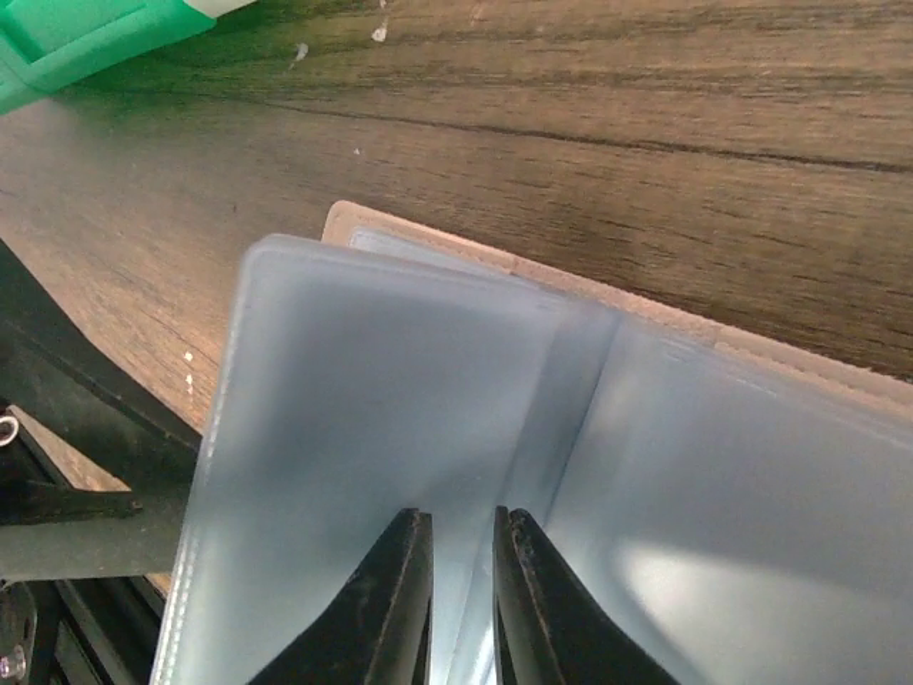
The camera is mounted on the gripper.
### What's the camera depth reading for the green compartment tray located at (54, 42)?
18.6 centimeters

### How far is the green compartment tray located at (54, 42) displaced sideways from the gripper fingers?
left: 13.8 centimeters

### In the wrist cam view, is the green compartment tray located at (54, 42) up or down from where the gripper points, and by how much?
up: 8.4 centimeters

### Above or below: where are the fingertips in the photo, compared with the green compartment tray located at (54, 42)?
below

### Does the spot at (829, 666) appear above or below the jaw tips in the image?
below

